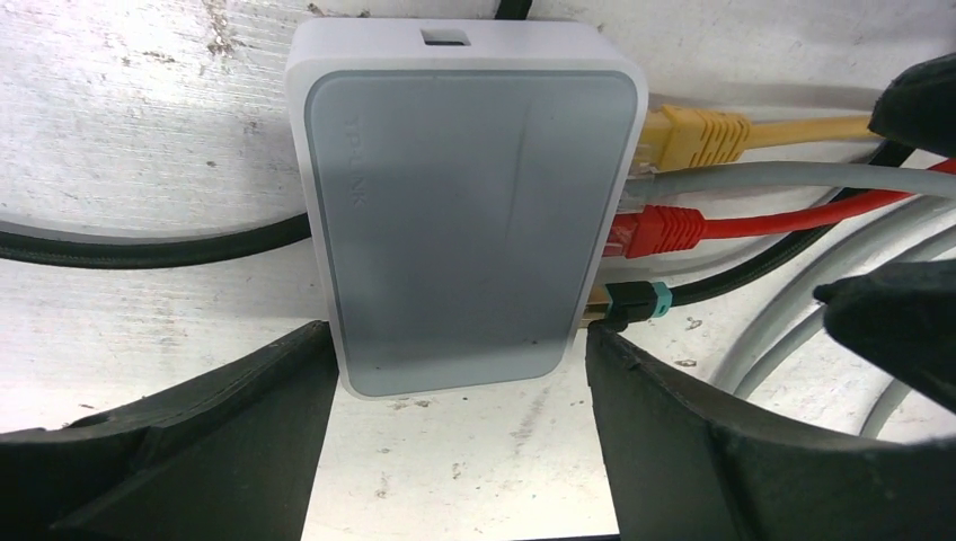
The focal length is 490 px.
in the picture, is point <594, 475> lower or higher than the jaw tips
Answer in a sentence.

Point <594, 475> is lower in the picture.

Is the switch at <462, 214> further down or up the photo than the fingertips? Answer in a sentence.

In the photo, the switch at <462, 214> appears further up.

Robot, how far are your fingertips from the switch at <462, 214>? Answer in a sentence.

The switch at <462, 214> is located 2.1 inches from the end effector's fingertips.

